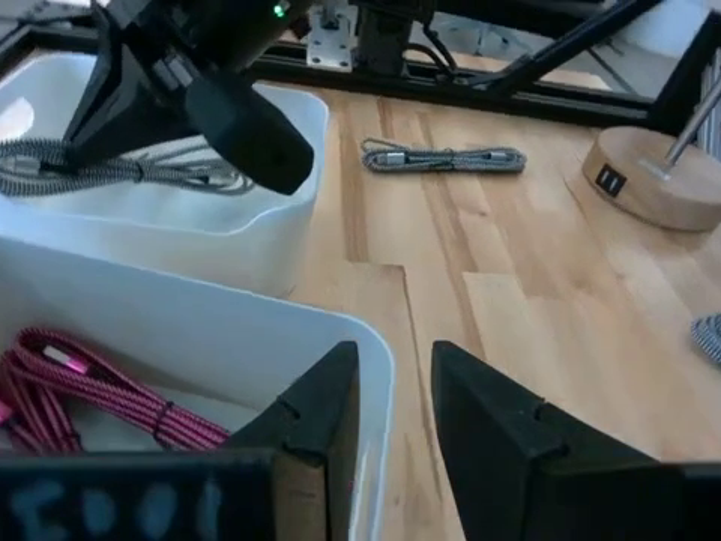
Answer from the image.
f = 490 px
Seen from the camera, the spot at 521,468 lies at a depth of 6.2 centimeters.
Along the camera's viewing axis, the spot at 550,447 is 6.1 centimeters out.
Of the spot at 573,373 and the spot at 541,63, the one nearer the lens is the spot at 573,373.
